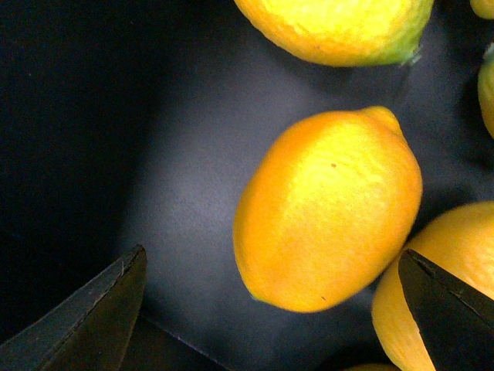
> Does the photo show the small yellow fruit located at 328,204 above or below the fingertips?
Above.
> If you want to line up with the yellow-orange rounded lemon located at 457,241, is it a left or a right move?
Right.
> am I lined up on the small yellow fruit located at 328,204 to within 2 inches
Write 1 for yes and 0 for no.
1
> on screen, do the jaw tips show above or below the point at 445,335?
Above.
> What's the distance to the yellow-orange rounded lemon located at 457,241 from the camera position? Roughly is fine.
4 inches.
